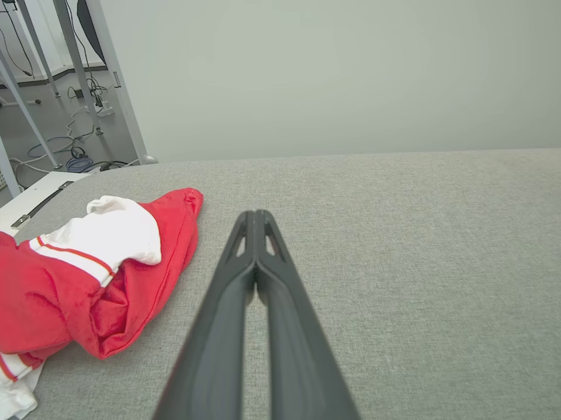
> the depth at the spot at (550, 130), in cm?
That's 70.2 centimetres.
> Which is nearer in depth, the garment near (45, 286) or the spot at (548, 228)?
Pretty sure it's the garment near (45, 286).
> So how far away from us is the spot at (155, 251) in this picture, in cm?
Estimated at 24.5 centimetres.
> Tell me how far into the scene the spot at (277, 194) sits, measured from the camera. Measure in cm.
Looks like 36.8 centimetres.
> Along the viewing direction, how far away is the spot at (358, 38), in cm?
Depth: 55.6 centimetres.
